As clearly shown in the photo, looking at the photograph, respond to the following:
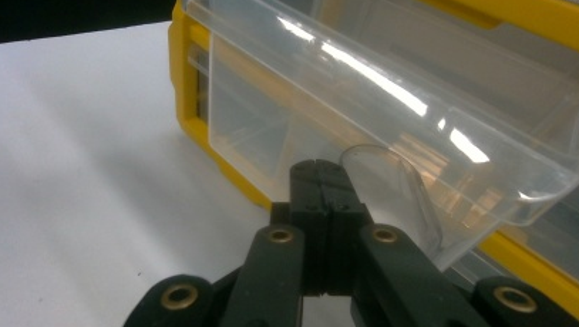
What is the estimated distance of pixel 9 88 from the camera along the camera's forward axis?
32.1cm

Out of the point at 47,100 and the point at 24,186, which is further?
the point at 47,100

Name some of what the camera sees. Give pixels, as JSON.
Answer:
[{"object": "clear plastic drawer", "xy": [384, 113]}]

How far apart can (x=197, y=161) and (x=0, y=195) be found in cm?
15.3

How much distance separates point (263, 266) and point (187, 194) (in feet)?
0.76

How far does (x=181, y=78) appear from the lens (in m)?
0.28

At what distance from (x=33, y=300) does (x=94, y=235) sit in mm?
52

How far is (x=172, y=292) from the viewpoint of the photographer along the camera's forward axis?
0.193ft

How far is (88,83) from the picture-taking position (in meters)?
0.35

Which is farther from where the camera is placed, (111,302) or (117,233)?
(117,233)

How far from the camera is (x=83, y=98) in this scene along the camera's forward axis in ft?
1.10

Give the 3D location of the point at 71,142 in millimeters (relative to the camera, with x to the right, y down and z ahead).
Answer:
(-206, -20, 289)

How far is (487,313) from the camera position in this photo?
58 millimetres

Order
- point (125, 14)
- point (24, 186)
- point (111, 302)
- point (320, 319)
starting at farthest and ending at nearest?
point (125, 14), point (24, 186), point (320, 319), point (111, 302)

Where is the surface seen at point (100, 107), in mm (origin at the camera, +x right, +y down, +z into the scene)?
(-205, -61, 331)

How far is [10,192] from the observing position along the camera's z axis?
0.790ft

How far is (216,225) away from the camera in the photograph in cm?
26.1

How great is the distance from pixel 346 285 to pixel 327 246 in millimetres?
11
